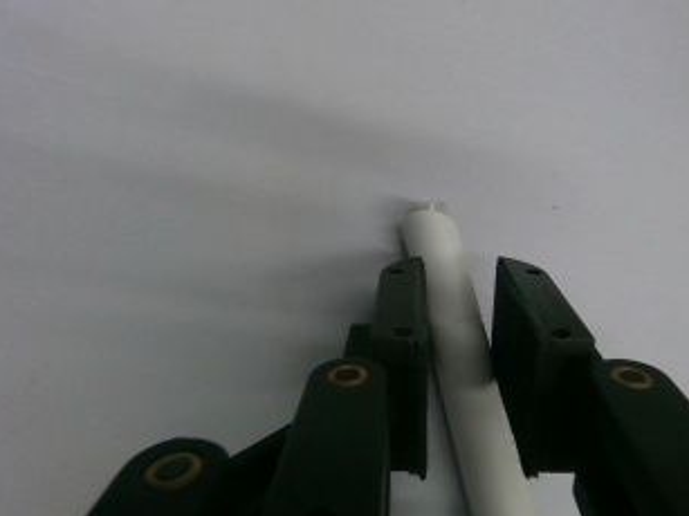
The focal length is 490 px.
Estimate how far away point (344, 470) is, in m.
0.05
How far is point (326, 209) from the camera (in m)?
0.12
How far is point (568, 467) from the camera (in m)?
0.08
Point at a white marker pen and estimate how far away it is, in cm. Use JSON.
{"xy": [447, 263], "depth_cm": 9.9}
